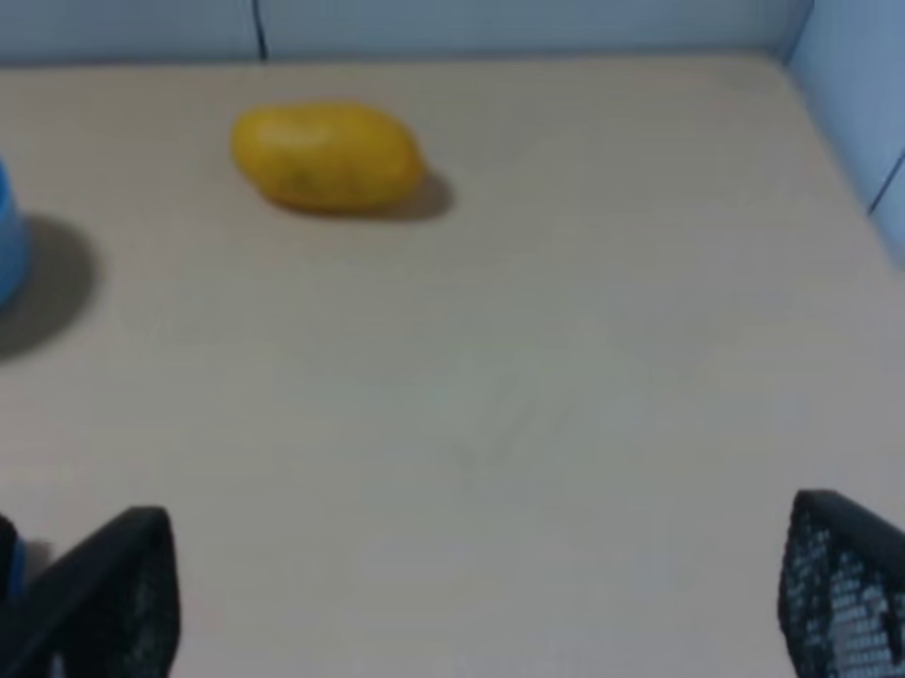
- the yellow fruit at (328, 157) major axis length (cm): 11.4
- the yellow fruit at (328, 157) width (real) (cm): 6.6
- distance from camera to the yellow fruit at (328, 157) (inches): 20.0
